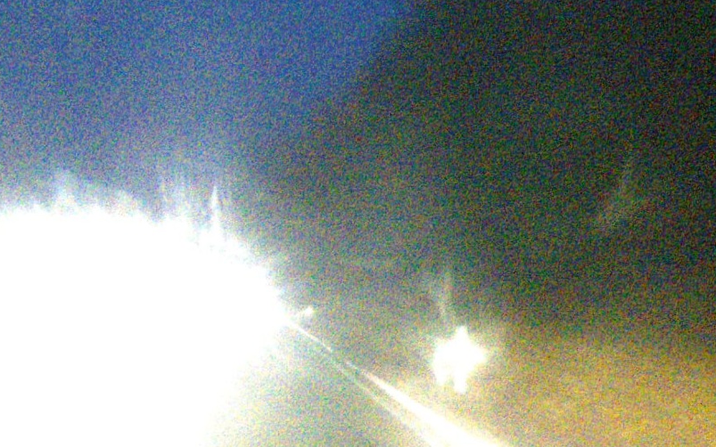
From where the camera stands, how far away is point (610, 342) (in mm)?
17447

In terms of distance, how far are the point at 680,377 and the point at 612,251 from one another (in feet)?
47.8

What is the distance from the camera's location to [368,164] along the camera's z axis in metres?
68.8

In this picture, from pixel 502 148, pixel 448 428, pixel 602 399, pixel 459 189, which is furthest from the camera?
pixel 459 189

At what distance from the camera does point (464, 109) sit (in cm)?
4001

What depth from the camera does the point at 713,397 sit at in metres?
12.3

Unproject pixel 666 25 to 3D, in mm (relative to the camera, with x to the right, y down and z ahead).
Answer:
(5208, -3194, 24781)

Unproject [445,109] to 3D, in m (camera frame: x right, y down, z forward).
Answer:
(2.41, -2.99, 40.14)

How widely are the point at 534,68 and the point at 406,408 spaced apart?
1255 cm

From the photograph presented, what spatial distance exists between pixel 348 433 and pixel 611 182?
14873 millimetres

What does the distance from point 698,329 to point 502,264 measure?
917 inches

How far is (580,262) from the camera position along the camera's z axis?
2941cm

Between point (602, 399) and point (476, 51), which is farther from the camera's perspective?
point (476, 51)

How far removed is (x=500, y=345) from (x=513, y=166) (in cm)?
1417

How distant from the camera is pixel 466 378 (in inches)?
912

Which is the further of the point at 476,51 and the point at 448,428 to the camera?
the point at 476,51

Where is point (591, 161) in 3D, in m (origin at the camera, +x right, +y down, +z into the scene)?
(4.86, -1.21, 30.36)

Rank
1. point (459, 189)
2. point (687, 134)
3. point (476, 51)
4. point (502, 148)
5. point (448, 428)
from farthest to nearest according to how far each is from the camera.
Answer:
point (459, 189) → point (502, 148) → point (476, 51) → point (687, 134) → point (448, 428)

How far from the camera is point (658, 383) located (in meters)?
14.0

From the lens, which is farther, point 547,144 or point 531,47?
point 547,144

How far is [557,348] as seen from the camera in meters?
20.2

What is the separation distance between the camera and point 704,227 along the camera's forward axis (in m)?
23.1

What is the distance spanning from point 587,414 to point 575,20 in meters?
14.0
